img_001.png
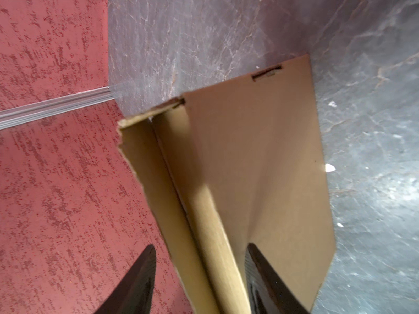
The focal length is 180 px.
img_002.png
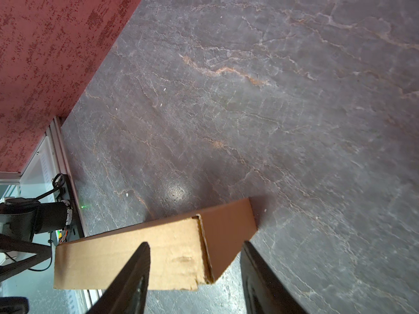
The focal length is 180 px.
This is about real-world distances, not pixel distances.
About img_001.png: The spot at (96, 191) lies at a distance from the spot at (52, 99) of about 0.32 m.
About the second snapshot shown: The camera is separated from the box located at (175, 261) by 0.12 m.
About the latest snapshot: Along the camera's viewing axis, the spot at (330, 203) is 0.21 m out.
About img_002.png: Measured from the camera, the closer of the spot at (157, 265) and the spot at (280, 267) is the spot at (157, 265).
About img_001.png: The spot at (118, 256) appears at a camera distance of 0.54 m.
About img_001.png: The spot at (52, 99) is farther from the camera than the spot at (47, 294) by 0.10 m.
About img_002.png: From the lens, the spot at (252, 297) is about 0.08 m away.
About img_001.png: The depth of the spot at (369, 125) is 0.15 m.
